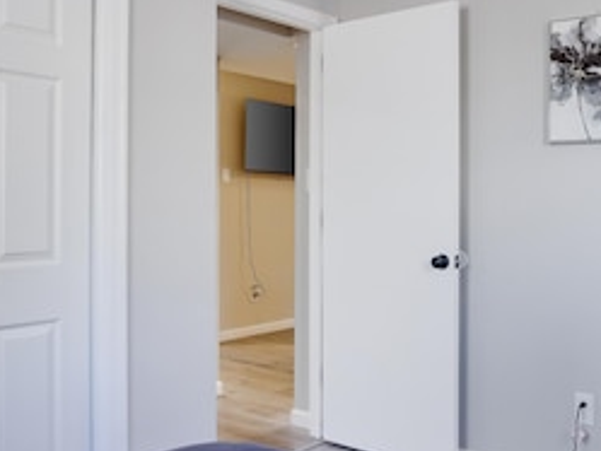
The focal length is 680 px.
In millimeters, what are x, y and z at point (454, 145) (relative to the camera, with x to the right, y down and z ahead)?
(674, -343, 2855)

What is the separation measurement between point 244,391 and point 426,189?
2098 millimetres

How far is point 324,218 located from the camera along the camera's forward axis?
3.42 m

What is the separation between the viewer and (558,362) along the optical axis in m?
2.70

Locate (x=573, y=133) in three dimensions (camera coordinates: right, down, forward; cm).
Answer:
(111, -37, 261)

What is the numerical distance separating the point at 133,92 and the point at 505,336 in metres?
1.78

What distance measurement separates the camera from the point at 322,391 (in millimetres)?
3468

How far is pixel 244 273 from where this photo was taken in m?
6.24

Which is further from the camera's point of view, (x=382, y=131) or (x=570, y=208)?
(x=382, y=131)

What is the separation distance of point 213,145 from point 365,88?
2.81 ft

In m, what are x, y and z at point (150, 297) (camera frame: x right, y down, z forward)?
(-0.51, 0.25, 2.57)

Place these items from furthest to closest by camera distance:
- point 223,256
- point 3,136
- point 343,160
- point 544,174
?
point 223,256
point 343,160
point 544,174
point 3,136

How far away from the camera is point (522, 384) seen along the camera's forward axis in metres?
2.82

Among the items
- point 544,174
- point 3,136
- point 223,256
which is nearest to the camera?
point 3,136

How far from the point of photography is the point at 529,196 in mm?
2770

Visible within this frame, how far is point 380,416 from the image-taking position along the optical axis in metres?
3.17

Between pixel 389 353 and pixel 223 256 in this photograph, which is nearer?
pixel 389 353

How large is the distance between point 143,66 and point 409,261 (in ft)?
4.47

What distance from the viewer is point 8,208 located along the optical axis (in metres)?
2.31

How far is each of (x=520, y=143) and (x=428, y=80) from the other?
489 mm

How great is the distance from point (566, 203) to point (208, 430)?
1669 mm

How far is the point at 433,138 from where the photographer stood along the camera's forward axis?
9.60 feet
